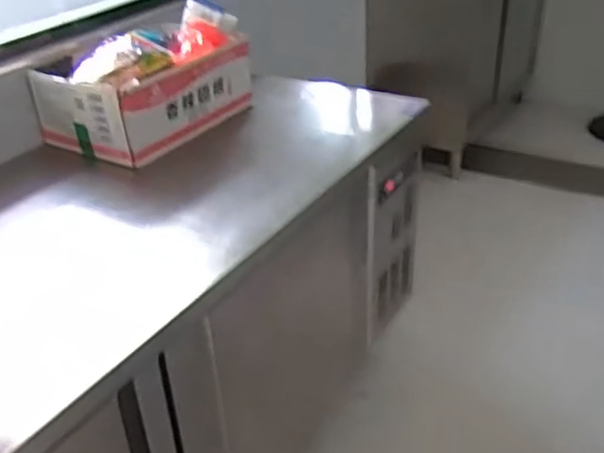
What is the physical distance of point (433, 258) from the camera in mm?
2058

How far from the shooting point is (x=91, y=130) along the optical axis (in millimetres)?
1411

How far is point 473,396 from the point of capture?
1.80 m

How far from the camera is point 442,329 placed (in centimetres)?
186.3

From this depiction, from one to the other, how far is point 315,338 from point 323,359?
0.11m

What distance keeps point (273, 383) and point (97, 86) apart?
2.377 ft

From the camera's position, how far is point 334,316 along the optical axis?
1551 mm

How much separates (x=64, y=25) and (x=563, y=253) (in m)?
1.67

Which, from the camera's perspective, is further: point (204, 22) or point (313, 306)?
point (204, 22)

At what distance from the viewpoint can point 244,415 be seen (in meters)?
1.26

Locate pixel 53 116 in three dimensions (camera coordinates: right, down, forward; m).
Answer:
(-0.573, -0.254, 1.474)

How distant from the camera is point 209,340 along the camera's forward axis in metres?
1.10

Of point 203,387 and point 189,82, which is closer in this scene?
point 203,387

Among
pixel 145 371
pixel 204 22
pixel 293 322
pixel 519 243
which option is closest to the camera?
pixel 145 371

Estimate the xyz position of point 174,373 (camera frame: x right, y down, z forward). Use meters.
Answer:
(-0.208, 0.240, 1.052)

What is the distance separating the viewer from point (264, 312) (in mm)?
1232

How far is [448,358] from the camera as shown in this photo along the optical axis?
1832mm

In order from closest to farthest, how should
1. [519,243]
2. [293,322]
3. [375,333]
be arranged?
[293,322] < [375,333] < [519,243]

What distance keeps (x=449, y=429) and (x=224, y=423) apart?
79.3cm

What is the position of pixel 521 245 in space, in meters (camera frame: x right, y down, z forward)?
(0.724, 0.063, 2.184)

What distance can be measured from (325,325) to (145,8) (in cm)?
105.5

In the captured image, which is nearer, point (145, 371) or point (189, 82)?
point (145, 371)

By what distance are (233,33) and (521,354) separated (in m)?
1.18
